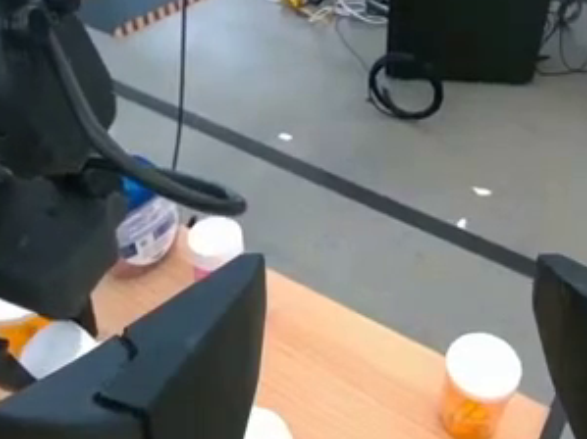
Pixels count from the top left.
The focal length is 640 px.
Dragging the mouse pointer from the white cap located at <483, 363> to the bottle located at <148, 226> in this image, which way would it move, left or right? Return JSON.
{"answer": "left"}
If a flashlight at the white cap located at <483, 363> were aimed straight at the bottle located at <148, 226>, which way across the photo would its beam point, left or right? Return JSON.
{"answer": "left"}
